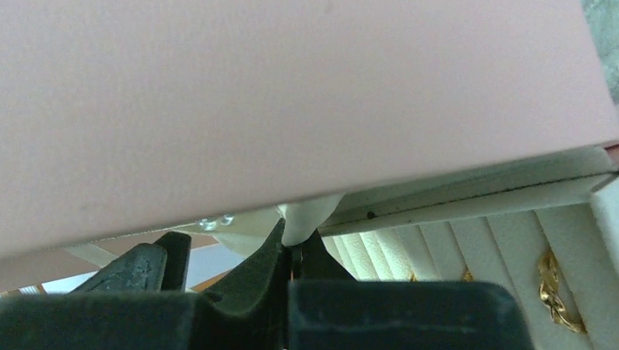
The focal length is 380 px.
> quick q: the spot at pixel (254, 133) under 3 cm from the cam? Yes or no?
no
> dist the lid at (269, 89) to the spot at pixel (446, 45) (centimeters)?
Estimated: 2.9 cm.
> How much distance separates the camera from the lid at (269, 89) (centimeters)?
5.9 cm from the camera.
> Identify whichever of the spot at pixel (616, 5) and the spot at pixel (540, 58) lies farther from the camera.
I think the spot at pixel (616, 5).
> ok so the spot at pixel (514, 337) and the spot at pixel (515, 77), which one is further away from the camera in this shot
The spot at pixel (515, 77) is the more distant one.
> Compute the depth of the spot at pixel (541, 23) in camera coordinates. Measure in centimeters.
About 6.3 cm from the camera.
